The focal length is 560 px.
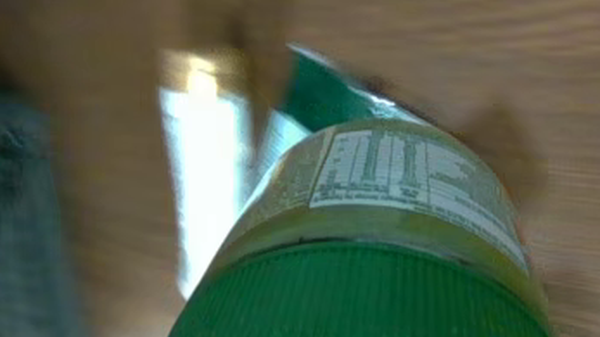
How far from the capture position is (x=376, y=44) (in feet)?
1.06

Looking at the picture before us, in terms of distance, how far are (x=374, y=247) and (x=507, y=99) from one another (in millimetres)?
225

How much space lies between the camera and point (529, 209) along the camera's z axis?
0.28 m

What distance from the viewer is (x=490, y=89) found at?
28.3 cm

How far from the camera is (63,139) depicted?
0.59 m

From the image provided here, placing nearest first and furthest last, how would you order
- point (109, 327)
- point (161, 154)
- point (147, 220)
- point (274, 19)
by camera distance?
1. point (274, 19)
2. point (161, 154)
3. point (147, 220)
4. point (109, 327)

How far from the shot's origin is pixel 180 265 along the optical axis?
495mm

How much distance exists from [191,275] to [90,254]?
0.17m

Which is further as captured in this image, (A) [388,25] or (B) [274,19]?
(B) [274,19]

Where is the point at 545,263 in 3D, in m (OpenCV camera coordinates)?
(0.126, 0.049, 0.281)

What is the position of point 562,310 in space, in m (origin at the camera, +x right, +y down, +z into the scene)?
(0.135, 0.073, 0.279)

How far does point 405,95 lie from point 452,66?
3.2cm

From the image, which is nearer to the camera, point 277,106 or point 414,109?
point 414,109

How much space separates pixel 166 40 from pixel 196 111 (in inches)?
4.38

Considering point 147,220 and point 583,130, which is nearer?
point 583,130

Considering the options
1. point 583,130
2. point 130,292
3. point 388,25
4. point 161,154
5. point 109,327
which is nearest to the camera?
point 583,130

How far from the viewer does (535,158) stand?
0.28 m

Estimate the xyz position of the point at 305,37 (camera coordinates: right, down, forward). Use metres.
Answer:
(0.004, -0.082, 0.354)

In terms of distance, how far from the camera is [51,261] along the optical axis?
0.62m

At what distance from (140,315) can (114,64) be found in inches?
9.64

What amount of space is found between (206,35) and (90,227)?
0.912 feet

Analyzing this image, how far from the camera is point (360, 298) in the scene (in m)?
0.07

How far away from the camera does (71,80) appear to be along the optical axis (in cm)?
55.1
